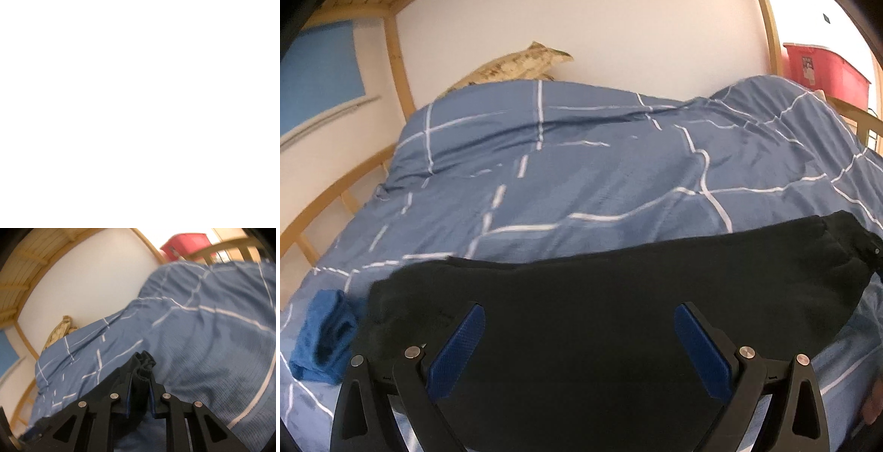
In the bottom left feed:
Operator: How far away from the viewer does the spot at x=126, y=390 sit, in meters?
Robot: 0.084
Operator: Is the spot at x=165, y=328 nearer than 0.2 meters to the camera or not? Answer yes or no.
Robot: no
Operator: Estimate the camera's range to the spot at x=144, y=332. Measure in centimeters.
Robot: 32.0
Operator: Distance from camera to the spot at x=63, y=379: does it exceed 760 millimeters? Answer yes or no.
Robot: no
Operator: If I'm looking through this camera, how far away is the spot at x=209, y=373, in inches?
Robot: 4.2
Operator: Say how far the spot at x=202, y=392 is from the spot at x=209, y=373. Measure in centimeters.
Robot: 2.6
